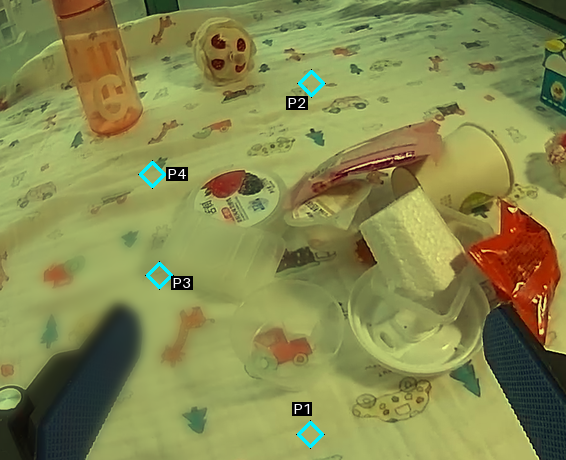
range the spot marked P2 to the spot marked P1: 0.427 meters
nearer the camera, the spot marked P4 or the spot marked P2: the spot marked P4
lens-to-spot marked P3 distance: 0.337 meters
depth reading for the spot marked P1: 0.236 meters
